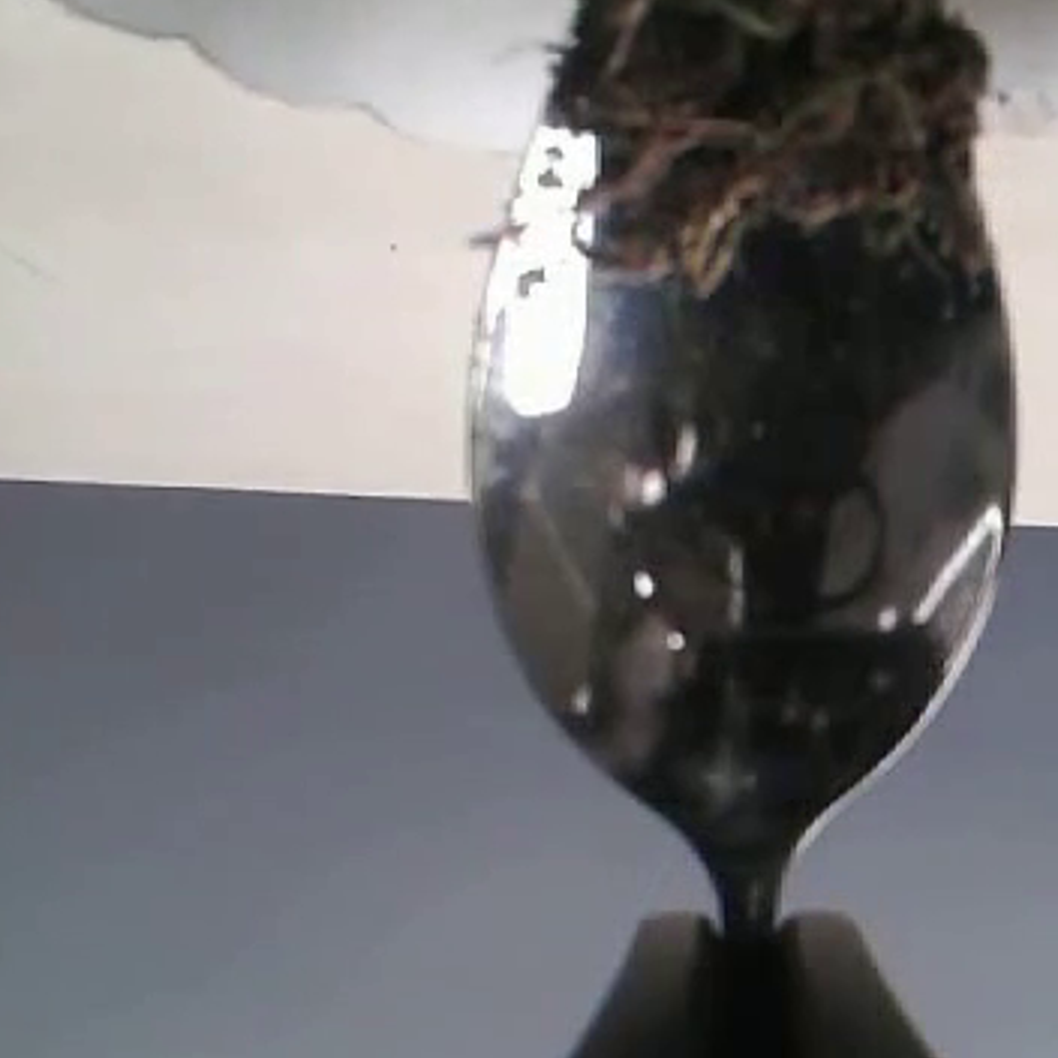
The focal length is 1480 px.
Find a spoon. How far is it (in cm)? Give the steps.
Pixel: (743, 485)
Edge pixels: (634, 792), (802, 230)
Span in pixels = √((802 - 634)² + (792 - 230)²) = 587 px
True span ≈ 4.3 cm
Depth = focal length × true span / span in pixels = 1480 × 4.3 / 587 = 10.8 cm
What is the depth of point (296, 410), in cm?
38.9
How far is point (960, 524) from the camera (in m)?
0.108
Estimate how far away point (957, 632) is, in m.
0.112
